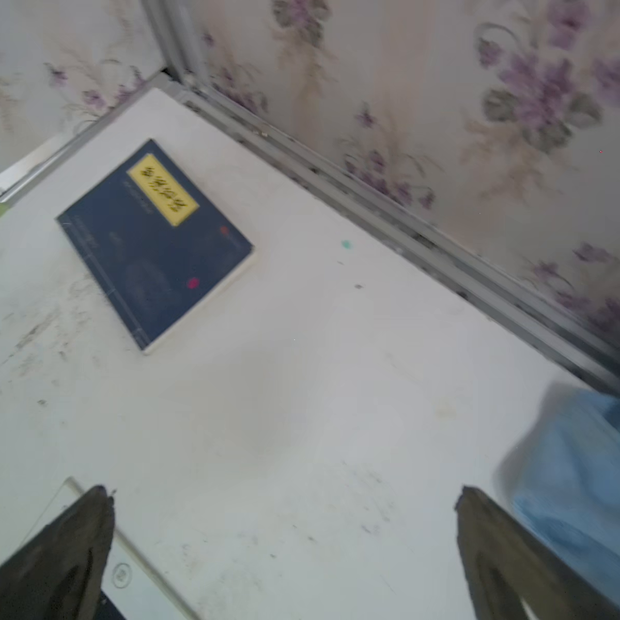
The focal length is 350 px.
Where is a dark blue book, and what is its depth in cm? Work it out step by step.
Location: (162, 250)
Endpoints: (101, 286), (204, 196)
Span in the image = sqrt((204 - 101)**2 + (286 - 196)**2) = 137 px
Actual span ~ 12.7 cm
Depth = focal length * actual span / span in the image = 350 * 12.7 / 137 = 32.4 cm
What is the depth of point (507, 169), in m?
0.267
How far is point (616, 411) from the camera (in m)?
0.237
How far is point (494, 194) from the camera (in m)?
0.288
